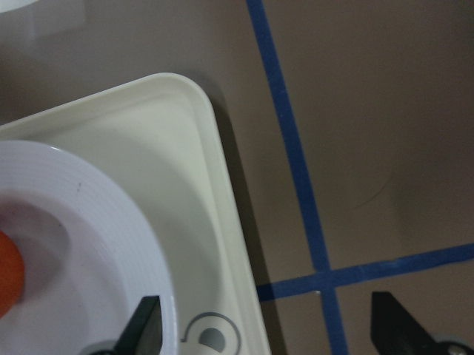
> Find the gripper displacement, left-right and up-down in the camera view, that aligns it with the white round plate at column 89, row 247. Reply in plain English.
Shift it 4.3 in to the left and 0.2 in up.
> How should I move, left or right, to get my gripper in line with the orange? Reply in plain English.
Left, as far as I can tell.
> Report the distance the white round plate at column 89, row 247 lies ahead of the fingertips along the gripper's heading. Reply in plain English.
Around 2.6 in forward.
